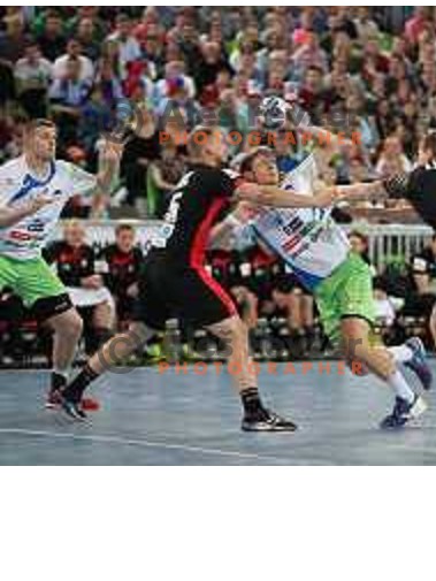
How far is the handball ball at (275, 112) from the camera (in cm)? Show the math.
Opposite edges: (274, 95), (274, 129)
Actual size ≈ 24.1 cm
Apparent size = 129 - 95 = 34 px
Focal length ≈ 2980 px
Distance from the camera = focal length × actual size / apparent size = 2980 × 24.1 / 34 = 2112.3 cm
